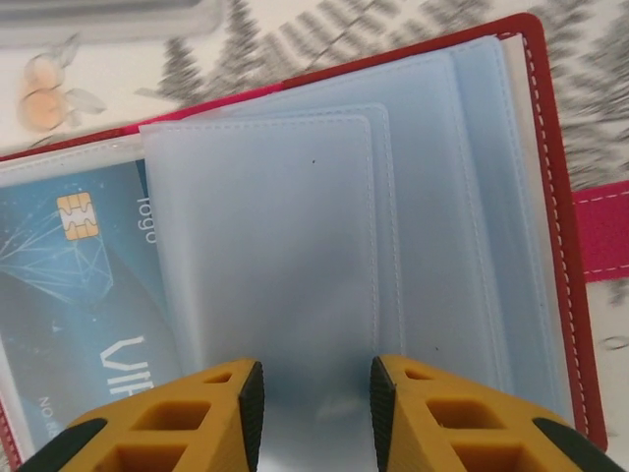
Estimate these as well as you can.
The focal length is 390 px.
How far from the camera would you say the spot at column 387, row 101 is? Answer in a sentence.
The camera sees the spot at column 387, row 101 at a depth of 9.3 centimeters.
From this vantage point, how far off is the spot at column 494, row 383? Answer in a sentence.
From the viewpoint of this photo, the spot at column 494, row 383 is 9.7 centimeters away.
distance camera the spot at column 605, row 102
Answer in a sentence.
The z-distance from the camera to the spot at column 605, row 102 is 8.7 centimeters.
